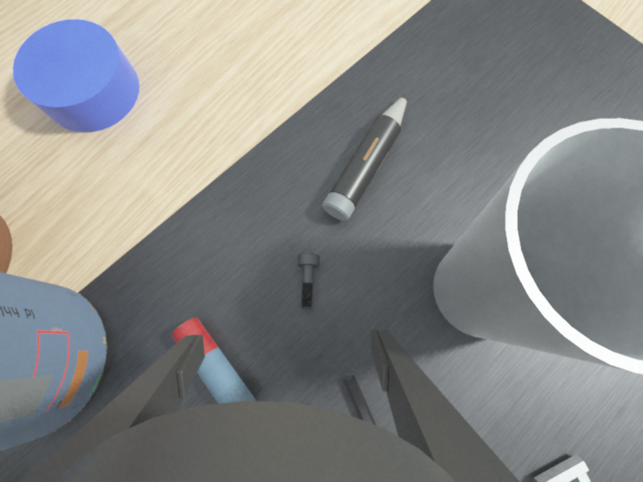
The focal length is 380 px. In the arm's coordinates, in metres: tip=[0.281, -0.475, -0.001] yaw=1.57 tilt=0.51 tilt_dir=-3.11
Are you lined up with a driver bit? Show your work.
Driver bit: pixel (358, 400)
Spot straight below the gripper: (294, 343)
Offset right in the image ≈ 0.030 m
Offset up in the image ≈ -0.027 m
Image right, in the arm's axes = (cos(yaw), sin(yaw)) = (cos(1.57), sin(1.57)) = (0.001, 1.000)
Image up, in the arm's axes = (-sin(yaw), cos(yaw)) = (-1.000, 0.001)
Move = offset right × image right + offset up × image up = 0.030 × (0.001, 1.000) + (-0.027) × (-1.000, 0.001) = (0.027, 0.030) m
New position = tip + move = (0.281, -0.475) + (0.027, 0.030) = (0.308, -0.445) m
Length of the move = √(0.027² + 0.030²) = 0.040 m
Lined up (within 0.02 m)? 0.040 ≥ 0.02, so no
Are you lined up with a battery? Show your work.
Battery: pixel (215, 367)
Spot straight below the gripper: (294, 343)
Offset right in the image ≈ -0.036 m
Offset up in the image ≈ -0.010 m
Image right, in the arm's axes = (cos(yaw), sin(yaw)) = (cos(1.57), sin(1.57)) = (0.001, 1.000)
Image up, in the arm's axes = (-sin(yaw), cos(yaw)) = (-1.000, 0.001)
Move = offset right × image right + offset up × image up = -0.036 × (0.001, 1.000) + (-0.010) × (-1.000, 0.001) = (0.010, -0.036) m
New position = tip + move = (0.281, -0.475) + (0.010, -0.036) = (0.291, -0.511) m
Length of the move = √(0.010² + (-0.036)²) = 0.037 m
Lined up (within 0.02 m)? 0.037 ≥ 0.02, so no
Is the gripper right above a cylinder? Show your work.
Cylinder: pixel (77, 75)
Spot straight below the gripper: (294, 343)
Offset right in the image ≈ -0.116 m
Offset up in the image ≈ 0.144 m
Image right, in the arm's axes = (cos(yaw), sin(yaw)) = (cos(1.57), sin(1.57)) = (0.001, 1.000)
Image up, in the arm's axes = (-sin(yaw), cos(yaw)) = (-1.000, 0.001)
Move = offset right × image right + offset up × image up = -0.116 × (0.001, 1.000) + 0.144 × (-1.000, 0.001) = (-0.144, -0.116) m
New position = tip + move = (0.281, -0.475) + (-0.144, -0.116) = (0.137, -0.591) m
Length of the move = √((-0.144)² + (-0.116)²) = 0.185 m
Lined up (within 0.02 m)? 0.185 ≥ 0.02, so no
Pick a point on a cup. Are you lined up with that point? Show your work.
Cup: pixel (559, 250)
Spot straight below the gripper: (294, 343)
Offset right in the image ≈ 0.120 m
Offset up in the image ≈ 0.037 m
Image right, in the arm's axes = (cos(yaw), sin(yaw)) = (cos(1.57), sin(1.57)) = (0.001, 1.000)
Image up, in the arm's axes = (-sin(yaw), cos(yaw)) = (-1.000, 0.001)
Move = offset right × image right + offset up × image up = 0.120 × (0.001, 1.000) + 0.037 × (-1.000, 0.001) = (-0.037, 0.120) m
New position = tip + move = (0.281, -0.475) + (-0.037, 0.120) = (0.244, -0.355) m
Length of the move = √((-0.037)² + 0.120²) = 0.126 m
Lined up (within 0.02 m)? 0.126 ≥ 0.02, so no
